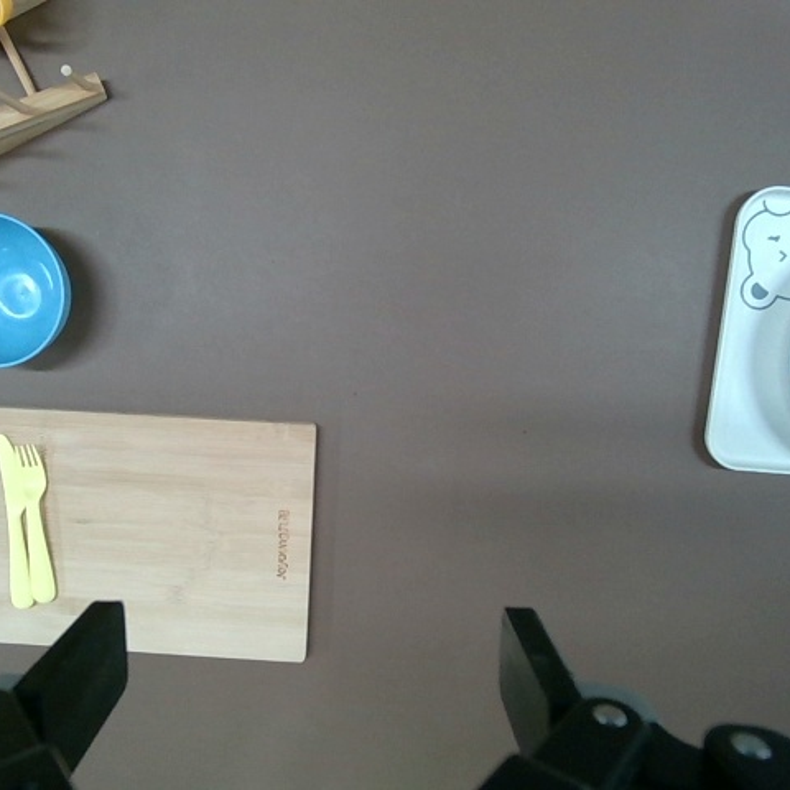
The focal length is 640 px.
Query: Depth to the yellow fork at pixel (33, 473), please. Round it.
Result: Around 61 cm.
